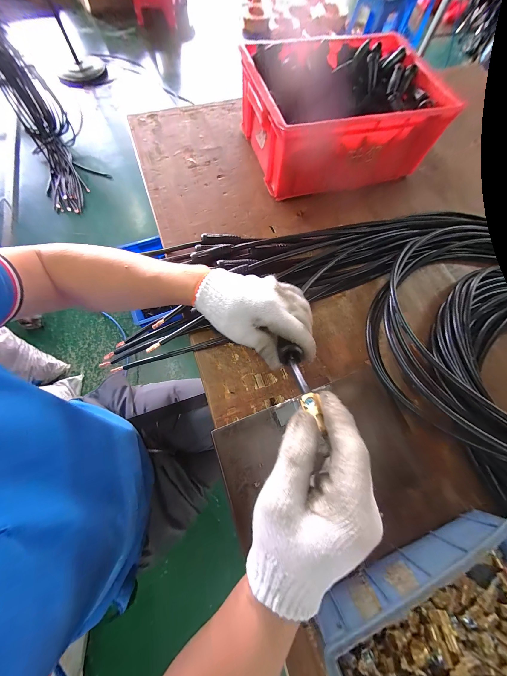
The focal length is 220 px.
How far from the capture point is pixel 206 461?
46.3 centimetres

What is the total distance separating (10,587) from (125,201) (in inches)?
76.42

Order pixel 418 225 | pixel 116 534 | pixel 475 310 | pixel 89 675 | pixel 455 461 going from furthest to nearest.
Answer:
pixel 89 675, pixel 418 225, pixel 475 310, pixel 455 461, pixel 116 534

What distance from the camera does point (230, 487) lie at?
314 millimetres

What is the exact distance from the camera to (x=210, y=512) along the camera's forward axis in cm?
100.1

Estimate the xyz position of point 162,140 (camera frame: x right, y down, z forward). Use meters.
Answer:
(-0.232, -0.506, 0.570)

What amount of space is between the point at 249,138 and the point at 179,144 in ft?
0.60

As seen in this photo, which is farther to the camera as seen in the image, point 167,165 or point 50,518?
point 167,165

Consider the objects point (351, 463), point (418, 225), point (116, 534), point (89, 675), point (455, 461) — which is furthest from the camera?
point (89, 675)

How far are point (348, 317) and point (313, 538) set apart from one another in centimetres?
37.0

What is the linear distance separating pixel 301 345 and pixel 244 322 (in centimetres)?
7.0

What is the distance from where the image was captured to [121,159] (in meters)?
1.67

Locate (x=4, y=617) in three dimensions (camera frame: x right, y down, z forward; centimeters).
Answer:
(-17.7, 19.9, 15.8)

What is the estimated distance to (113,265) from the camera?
29.2 cm

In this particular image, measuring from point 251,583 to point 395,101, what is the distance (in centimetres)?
82.1

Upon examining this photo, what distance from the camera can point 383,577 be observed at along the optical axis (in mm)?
280

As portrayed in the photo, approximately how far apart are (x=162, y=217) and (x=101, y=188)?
1.63 m

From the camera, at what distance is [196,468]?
1.494ft

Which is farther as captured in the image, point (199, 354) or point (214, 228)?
point (214, 228)

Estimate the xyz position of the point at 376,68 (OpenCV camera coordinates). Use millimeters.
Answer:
(278, -609, 503)

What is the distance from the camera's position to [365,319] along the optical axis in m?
0.43

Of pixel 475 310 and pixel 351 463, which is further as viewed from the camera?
pixel 475 310

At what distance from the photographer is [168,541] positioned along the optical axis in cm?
42.0
